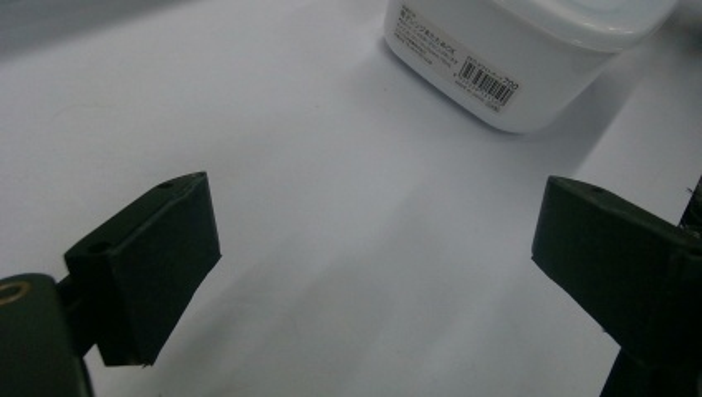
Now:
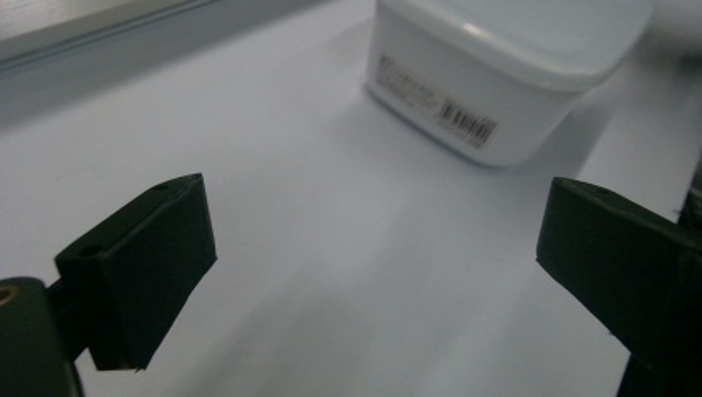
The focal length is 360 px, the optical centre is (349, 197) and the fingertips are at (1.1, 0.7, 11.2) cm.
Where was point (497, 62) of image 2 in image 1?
[529, 15]
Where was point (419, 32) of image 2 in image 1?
out of view
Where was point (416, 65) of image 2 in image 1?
[439, 18]
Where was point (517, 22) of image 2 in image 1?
out of view
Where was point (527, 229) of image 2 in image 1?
[534, 206]
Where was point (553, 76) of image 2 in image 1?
[587, 34]
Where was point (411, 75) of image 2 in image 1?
[433, 29]
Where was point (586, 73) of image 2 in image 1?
[623, 32]
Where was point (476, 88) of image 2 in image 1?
[501, 45]
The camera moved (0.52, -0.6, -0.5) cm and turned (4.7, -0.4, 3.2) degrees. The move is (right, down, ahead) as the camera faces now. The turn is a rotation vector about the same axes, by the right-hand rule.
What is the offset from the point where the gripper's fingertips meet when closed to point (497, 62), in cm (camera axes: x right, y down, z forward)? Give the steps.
Match in image 1: (529, 15)
Lens distortion: small
With the camera's turn undone = (529, 15) rotated by (-4.7, 0.4, -3.2) degrees = (516, 41)
Shift in y = 41 - 62 = -21 px
Pixels from centre = 41 - 197 = -156 px
Depth = (focal length · move down - pixels from centre · move ahead) / shift = (360 · (-0.6) - (-156) · (-0.5)) / (-21) = (-216 - 78) / (-21) = -294 / (-21) = 14.0 cm
Right of the camera = (x - centre x) · depth / focal length = (497 - 349) · 14.0 / 360 = 5.8 cm
Down from the camera = (y - centre y) · depth / focal length = (62 - 197) · 14.0 / 360 = -5.2 cm
Offset = (right, down, depth) - fingertips = (5.8, -5.2, 14.0) - (1.1, 0.7, 11.2) = (4.7, -5.9, 2.8) cm
Between the fingers? no
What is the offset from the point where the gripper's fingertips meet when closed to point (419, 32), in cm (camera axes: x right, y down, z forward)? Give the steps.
Match in image 1: out of view, so can't triangulate
Depth by eye ≈ 16.0 cm
Right of the camera = (x - centre x) · depth / focal length = (419 - 349) · 16.0 / 360 = 3.1 cm
Down from the camera = (y - centre y) · depth / focal length = (32 - 197) · 16.0 / 360 = -7.3 cm
Offset = (right, down, depth) - fingertips = (3.1, -7.3, 16.0) - (1.1, 0.7, 11.2) = (2.0, -8.0, 4.8) cm
Between the fingers? no
